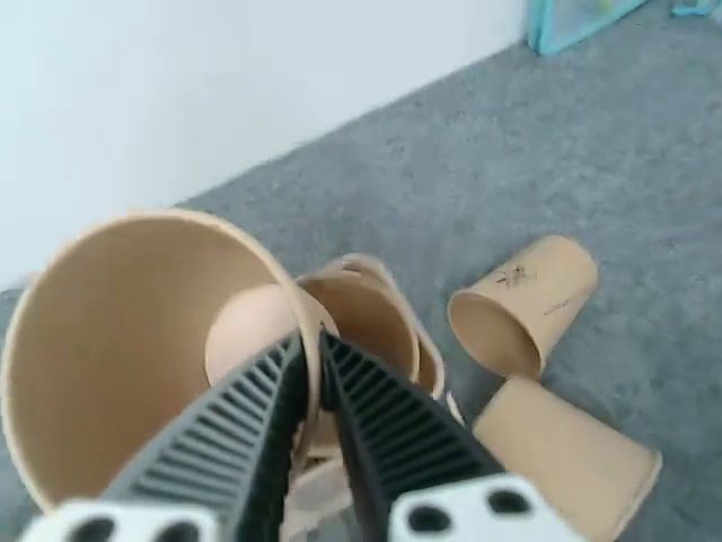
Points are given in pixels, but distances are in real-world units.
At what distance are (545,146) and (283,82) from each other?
0.228 metres

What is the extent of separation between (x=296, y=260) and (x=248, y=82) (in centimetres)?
14.5

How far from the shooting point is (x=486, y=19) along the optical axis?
0.478 meters

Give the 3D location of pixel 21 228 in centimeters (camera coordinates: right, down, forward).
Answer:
(-27.0, -3.7, 40.7)

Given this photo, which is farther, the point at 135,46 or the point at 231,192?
the point at 231,192

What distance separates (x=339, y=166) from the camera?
1.464 ft

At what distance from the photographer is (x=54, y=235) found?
0.428 meters

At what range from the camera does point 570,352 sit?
0.352 meters

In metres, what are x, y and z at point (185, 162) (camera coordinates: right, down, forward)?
(-0.149, -0.096, 0.434)

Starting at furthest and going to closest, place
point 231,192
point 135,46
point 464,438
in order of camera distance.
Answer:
point 231,192 > point 135,46 > point 464,438

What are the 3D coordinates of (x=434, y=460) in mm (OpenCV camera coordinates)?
(13, 31, 87)

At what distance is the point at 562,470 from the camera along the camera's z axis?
1.037ft

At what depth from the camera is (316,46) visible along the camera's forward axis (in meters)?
0.409

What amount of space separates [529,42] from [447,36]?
104 mm

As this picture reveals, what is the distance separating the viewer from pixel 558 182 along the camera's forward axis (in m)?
0.421

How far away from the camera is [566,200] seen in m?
0.412

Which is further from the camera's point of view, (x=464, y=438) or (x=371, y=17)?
(x=371, y=17)

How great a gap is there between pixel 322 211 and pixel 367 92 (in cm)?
13.0

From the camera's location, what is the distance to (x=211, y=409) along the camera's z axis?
10.0 centimetres

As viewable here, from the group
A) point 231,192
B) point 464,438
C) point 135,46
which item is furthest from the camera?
point 231,192

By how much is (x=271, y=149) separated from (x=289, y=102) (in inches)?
1.88

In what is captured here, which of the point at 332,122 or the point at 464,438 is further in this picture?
the point at 332,122

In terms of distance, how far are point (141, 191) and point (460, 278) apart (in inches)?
10.96
